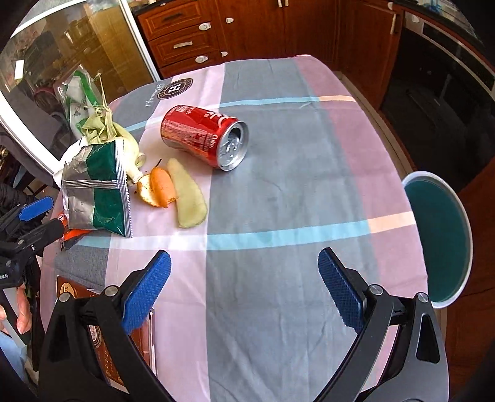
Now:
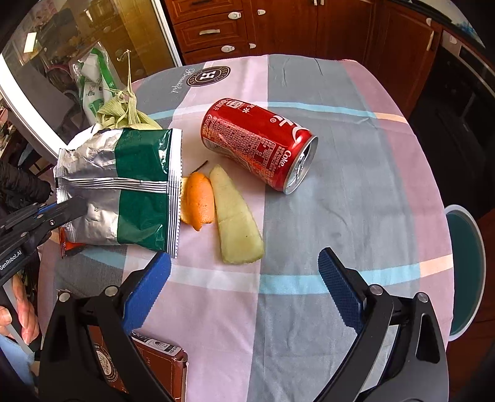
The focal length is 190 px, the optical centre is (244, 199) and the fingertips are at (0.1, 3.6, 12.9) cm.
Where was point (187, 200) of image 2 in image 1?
[152, 188]
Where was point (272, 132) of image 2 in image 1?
[204, 124]
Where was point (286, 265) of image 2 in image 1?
[227, 226]
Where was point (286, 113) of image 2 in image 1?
[234, 110]
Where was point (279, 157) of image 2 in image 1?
[209, 140]
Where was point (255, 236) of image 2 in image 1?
[200, 204]
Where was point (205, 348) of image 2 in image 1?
[168, 304]
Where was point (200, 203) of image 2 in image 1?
[162, 188]
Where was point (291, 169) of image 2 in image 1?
[219, 149]
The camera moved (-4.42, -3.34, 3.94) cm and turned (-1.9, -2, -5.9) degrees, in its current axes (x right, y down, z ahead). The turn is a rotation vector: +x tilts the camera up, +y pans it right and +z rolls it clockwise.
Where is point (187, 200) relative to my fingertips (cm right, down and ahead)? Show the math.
Same point in image 1: (152, 188)
Lens distortion: too large to triangulate
Estimated depth ≈ 15.5 cm
Right of the camera ≈ -4.9 cm
Down from the camera ≈ 0.1 cm
From the fingertips = (right, down, depth) − fingertips = (-4.9, 0.1, 15.5) − (0.1, 3.6, 12.9) = (-5.0, -3.5, 2.6) cm
Between the fingers? no
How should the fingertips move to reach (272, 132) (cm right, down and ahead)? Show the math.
Same point in image 1: (204, 124)
Lens distortion: too large to triangulate
Estimated depth ≈ 13.0 cm
Right of the camera ≈ 2.0 cm
Down from the camera ≈ -4.8 cm
From the fingertips = (right, down, depth) − fingertips = (2.0, -4.8, 13.0) − (0.1, 3.6, 12.9) = (1.9, -8.4, 0.1) cm
Between the fingers? no
